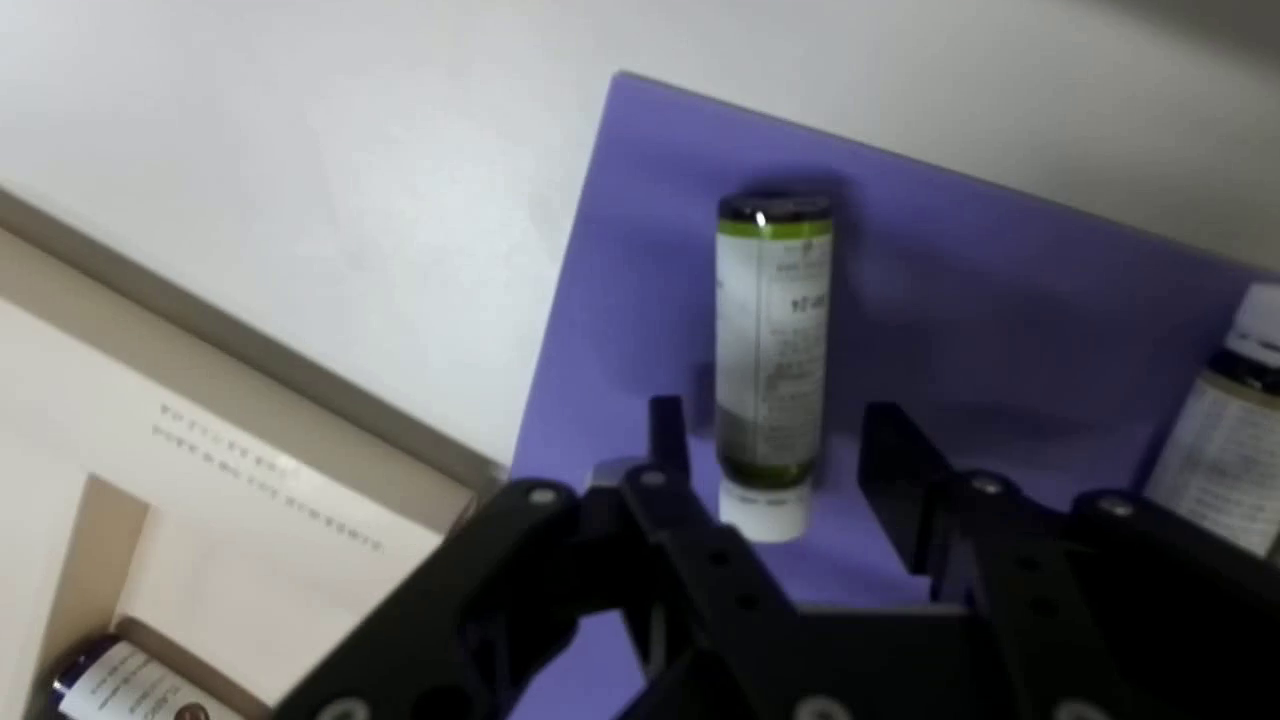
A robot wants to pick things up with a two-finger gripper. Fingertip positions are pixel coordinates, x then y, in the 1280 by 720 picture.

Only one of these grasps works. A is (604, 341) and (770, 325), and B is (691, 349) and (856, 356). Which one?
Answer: B

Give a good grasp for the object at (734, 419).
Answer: [[673, 365], [871, 367]]

